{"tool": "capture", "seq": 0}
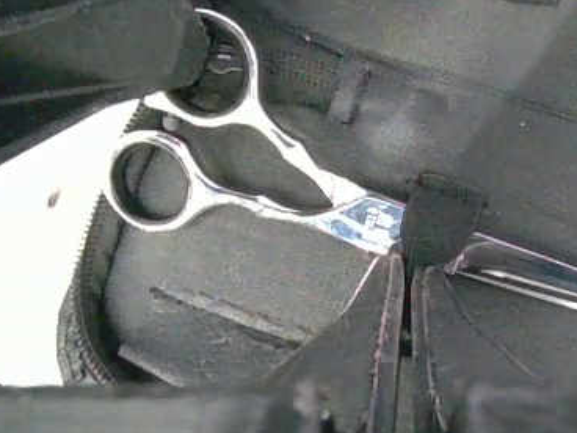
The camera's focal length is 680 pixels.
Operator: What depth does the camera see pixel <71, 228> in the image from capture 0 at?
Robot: 214 mm
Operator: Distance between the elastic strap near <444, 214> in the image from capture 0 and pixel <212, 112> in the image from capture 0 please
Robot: 63 mm
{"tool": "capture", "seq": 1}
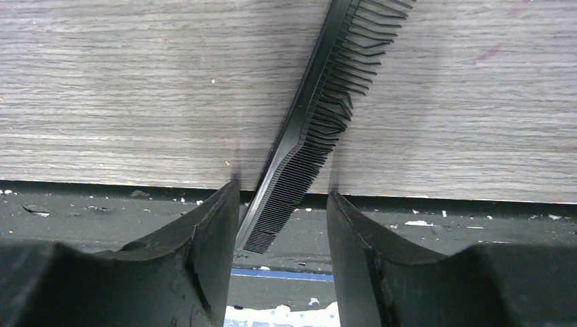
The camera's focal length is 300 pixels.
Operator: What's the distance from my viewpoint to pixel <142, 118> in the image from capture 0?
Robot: 183 mm
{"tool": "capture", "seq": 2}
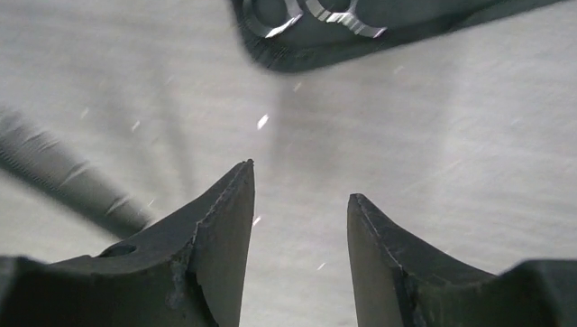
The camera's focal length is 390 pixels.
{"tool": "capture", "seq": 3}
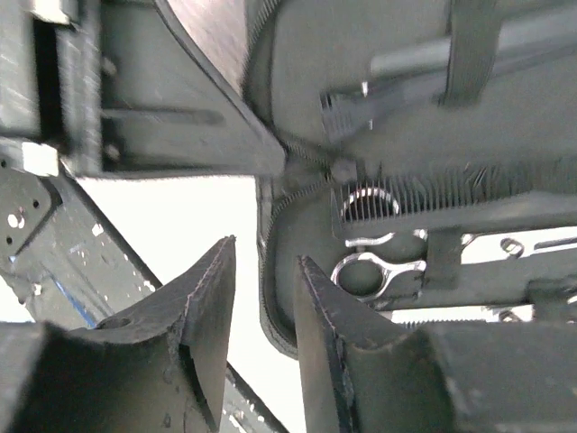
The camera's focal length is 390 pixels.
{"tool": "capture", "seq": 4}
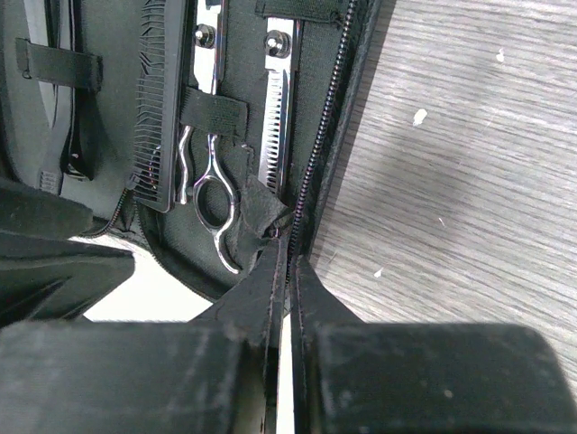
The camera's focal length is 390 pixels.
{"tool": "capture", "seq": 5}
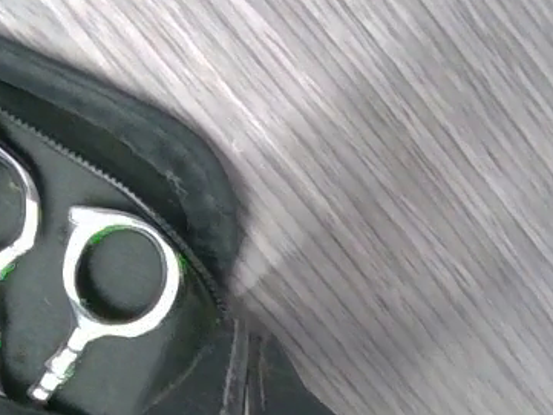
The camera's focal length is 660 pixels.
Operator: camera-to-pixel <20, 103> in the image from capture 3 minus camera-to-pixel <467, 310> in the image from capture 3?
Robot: -93 mm
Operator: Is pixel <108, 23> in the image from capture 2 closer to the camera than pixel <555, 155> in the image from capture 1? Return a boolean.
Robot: False
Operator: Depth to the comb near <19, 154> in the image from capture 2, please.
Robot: 260 mm
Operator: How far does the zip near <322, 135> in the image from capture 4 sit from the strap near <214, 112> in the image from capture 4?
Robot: 49 mm
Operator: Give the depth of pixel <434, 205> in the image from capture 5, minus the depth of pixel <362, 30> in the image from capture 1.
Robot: 42 mm
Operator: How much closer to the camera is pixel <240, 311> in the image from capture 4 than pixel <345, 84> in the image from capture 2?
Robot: 129 mm
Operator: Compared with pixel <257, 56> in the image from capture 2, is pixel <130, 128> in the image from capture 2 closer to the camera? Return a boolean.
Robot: False
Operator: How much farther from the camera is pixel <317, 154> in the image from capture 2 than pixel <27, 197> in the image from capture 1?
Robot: 63 mm
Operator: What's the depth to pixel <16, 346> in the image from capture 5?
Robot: 156 mm
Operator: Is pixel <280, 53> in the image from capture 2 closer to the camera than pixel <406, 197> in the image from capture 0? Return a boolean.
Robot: False
